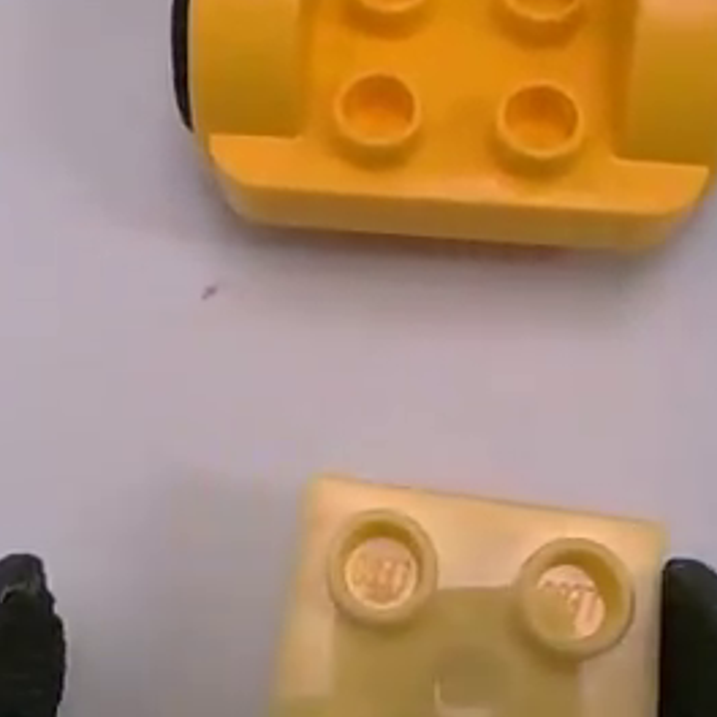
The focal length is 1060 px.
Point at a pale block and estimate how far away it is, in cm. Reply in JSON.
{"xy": [465, 693], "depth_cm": 8.8}
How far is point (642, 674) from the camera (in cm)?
8.8
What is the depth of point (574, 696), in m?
0.09
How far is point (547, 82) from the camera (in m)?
0.11
